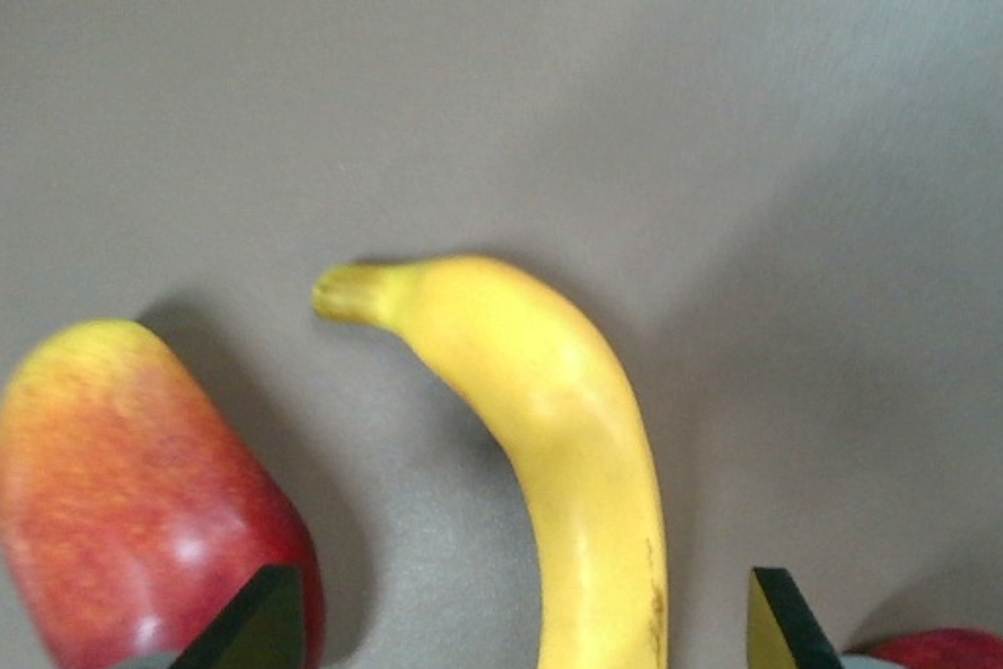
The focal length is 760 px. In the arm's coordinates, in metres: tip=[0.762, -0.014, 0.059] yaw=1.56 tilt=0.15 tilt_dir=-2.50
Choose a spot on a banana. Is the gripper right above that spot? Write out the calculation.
Banana: pixel (567, 470)
Spot straight below the gripper: (540, 574)
Offset right in the picture ≈ 0.008 m
Offset up in the picture ≈ 0.026 m
Picture right, in the arm's axes = (cos(yaw), sin(yaw)) = (cos(1.56), sin(1.56)) = (0.011, 1.000)
Picture up, in the arm's axes = (-sin(yaw), cos(yaw)) = (-1.000, 0.011)
Move = offset right × picture right + offset up × picture up = 0.008 × (0.011, 1.000) + 0.026 × (-1.000, 0.011) = (-0.026, 0.008) m
New position = tip + move = (0.762, -0.014) + (-0.026, 0.008) = (0.736, -0.006) m
Length of the move = √((-0.026)² + 0.008²) = 0.027 m
Lined up (within 0.02 m)? 0.027 ≥ 0.02, so no
